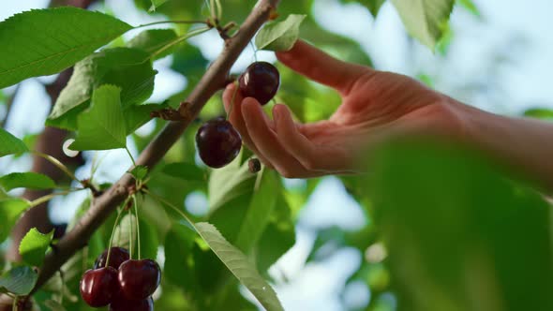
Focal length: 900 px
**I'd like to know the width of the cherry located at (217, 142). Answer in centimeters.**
Around 2.5 cm, I'd say.

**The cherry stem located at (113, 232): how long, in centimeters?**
My estimate is 3.6 cm.

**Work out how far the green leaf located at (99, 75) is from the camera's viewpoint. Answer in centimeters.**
Looks like 45.8 cm.

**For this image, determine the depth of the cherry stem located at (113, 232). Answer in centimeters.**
The cherry stem located at (113, 232) sits about 46.4 cm away.

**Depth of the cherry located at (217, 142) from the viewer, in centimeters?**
It's 45.7 cm away.

